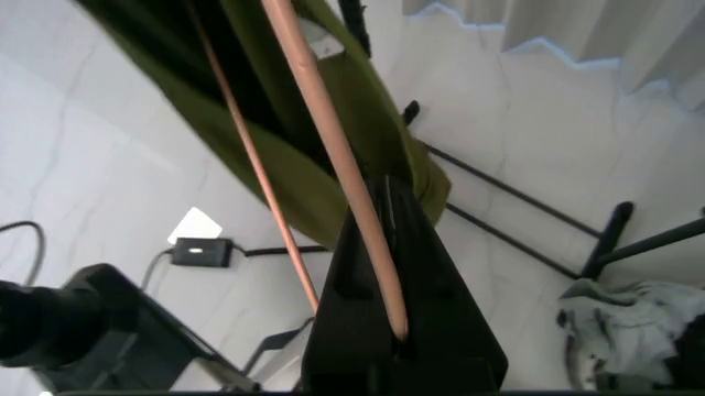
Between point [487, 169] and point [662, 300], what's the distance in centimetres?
approx. 65.6 cm
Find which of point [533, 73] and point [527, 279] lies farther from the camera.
point [533, 73]
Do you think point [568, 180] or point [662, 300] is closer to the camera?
point [662, 300]
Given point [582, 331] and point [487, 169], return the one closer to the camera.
point [582, 331]
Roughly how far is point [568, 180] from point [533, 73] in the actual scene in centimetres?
approx. 40.9 cm
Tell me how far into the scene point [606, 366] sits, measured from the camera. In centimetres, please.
approx. 56.9 cm
